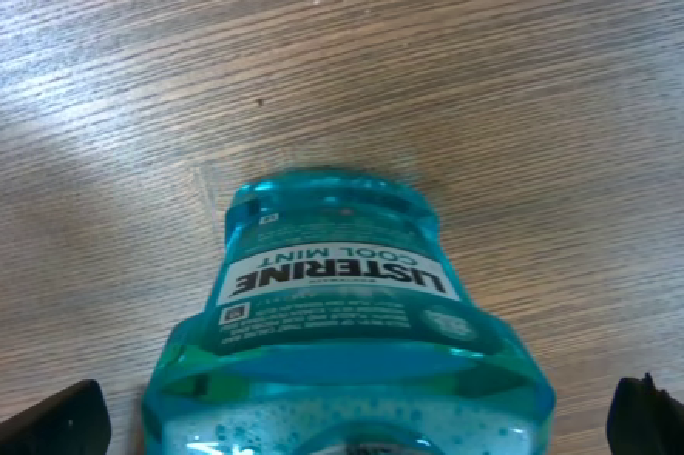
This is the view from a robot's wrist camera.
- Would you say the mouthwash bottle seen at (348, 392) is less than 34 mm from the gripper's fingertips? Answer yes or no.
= yes
